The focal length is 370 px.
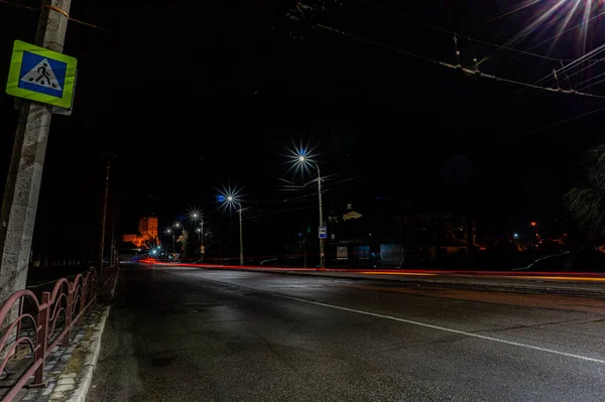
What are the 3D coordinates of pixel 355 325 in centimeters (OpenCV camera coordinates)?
(120, 282, 830)

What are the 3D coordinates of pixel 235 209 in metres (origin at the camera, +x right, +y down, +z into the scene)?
(-14.45, 1.74, 79.19)

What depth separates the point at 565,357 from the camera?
557 cm

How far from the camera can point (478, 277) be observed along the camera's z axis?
22.9 m

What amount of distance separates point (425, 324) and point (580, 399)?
4.23 meters

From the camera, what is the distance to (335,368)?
530 centimetres

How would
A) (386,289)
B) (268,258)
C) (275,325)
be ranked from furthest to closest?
(268,258) → (386,289) → (275,325)

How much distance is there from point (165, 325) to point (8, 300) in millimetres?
6367

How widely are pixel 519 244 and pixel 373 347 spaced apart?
283 feet

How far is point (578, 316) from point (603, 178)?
17922mm

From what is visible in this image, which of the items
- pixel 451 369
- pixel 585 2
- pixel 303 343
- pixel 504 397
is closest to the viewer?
pixel 504 397

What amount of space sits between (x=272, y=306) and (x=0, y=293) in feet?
26.2

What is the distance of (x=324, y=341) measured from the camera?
6.93 m

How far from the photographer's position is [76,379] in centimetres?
455

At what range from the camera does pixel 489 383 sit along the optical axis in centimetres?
457

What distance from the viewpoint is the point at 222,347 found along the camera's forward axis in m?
6.72

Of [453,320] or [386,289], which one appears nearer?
[453,320]

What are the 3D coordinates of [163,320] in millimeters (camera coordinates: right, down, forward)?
(-3652, 3161, 9680)

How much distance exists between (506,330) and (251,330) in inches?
208

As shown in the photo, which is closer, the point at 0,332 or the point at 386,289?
the point at 0,332

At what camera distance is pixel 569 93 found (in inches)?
430

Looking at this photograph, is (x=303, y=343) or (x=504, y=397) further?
(x=303, y=343)

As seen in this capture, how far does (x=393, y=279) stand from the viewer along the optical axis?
21.9 metres
